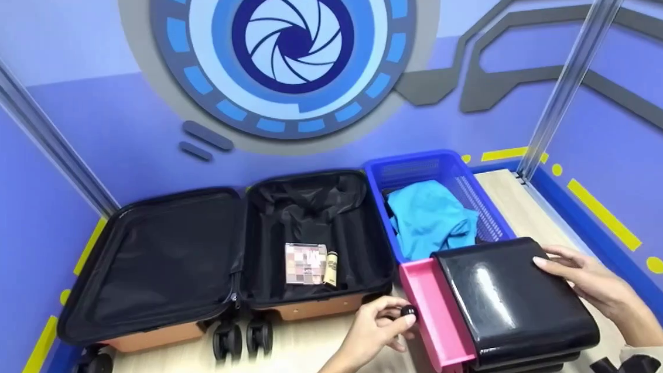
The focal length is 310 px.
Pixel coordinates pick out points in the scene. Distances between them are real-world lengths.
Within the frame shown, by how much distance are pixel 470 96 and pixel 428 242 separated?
391 millimetres

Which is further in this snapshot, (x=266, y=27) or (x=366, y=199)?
(x=366, y=199)

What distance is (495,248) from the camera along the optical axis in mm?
551

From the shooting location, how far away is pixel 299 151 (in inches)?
32.65

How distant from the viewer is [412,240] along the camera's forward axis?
70.1cm

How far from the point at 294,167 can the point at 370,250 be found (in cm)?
31.0

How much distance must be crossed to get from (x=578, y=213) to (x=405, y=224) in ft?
1.646

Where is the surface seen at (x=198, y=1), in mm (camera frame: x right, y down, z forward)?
(-235, -329, 560)

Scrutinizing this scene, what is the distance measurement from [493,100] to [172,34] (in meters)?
0.748

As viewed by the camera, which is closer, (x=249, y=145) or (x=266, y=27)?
(x=266, y=27)

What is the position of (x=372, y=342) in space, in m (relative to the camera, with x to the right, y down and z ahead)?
(0.061, 0.229, 0.451)

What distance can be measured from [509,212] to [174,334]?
86.2 cm

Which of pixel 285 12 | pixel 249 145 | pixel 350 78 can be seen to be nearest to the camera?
pixel 285 12

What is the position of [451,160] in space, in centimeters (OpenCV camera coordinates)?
(33.6, -7.2, 85.8)

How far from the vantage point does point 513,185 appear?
2.969 ft

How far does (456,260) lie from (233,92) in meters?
0.569

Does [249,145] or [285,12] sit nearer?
[285,12]

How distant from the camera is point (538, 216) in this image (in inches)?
31.95

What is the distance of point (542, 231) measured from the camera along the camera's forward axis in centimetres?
77.7

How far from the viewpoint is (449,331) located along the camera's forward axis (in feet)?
1.652

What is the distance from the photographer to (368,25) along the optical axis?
0.631 m

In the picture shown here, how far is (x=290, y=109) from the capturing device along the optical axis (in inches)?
29.12

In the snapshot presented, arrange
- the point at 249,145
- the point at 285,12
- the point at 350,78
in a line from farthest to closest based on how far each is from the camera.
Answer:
the point at 249,145 > the point at 350,78 > the point at 285,12
